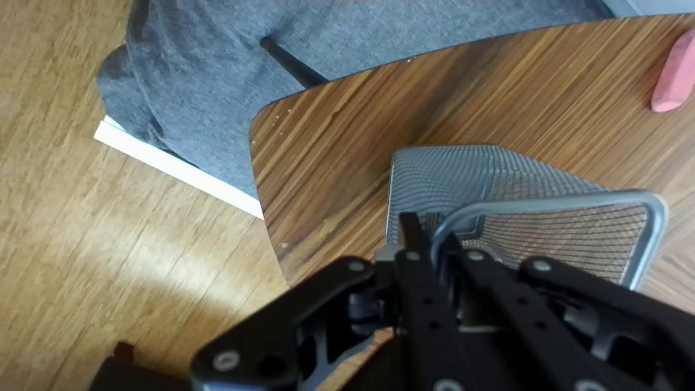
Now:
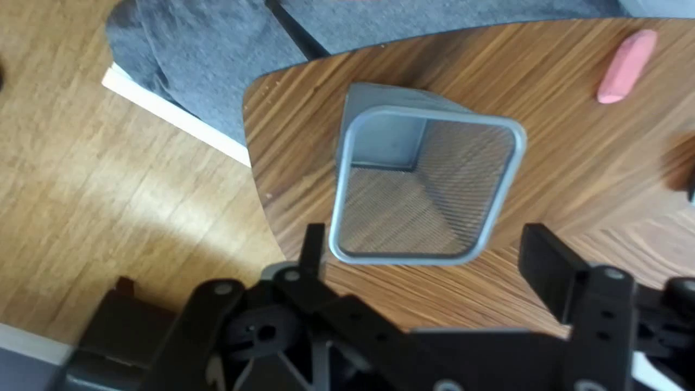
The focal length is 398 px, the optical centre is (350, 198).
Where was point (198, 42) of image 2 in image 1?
[193, 87]
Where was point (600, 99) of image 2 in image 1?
[655, 107]
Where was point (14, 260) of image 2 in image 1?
[4, 331]
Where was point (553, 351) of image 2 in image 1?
on the gripper
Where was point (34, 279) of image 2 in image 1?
[26, 352]
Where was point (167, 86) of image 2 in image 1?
[162, 135]
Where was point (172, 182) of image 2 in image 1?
[170, 235]
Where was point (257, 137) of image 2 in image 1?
[268, 176]
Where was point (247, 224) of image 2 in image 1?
[250, 274]
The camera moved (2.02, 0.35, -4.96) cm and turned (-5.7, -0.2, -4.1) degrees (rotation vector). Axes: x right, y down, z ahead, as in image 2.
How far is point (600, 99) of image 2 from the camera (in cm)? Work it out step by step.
In image 1: (655, 107)
Lens distortion: small
Corrected for the turn = (655, 107) rotated by (5.7, 0.2, 4.1) degrees = (672, 87)
Parallax in x = 672 - 600 = 72 px
Pixels from centre = 672 - 350 = 322 px
Depth = (focal length * move right - pixels from centre * move ahead) / parallax = (398 * 2.02 - 322 * (-4.96)) / 72 = (803.96 - (-1597.12)) / 72 = 2401.08 / 72 = 33.3 cm
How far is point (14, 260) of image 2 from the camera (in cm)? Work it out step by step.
In image 1: (4, 331)
Lens distortion: small
Corrected for the turn = (4, 331) rotated by (5.7, 0.2, 4.1) degrees = (8, 264)
Parallax in x = 8 - 14 = -6 px, too small to triangulate
Depth: about 141.9 cm
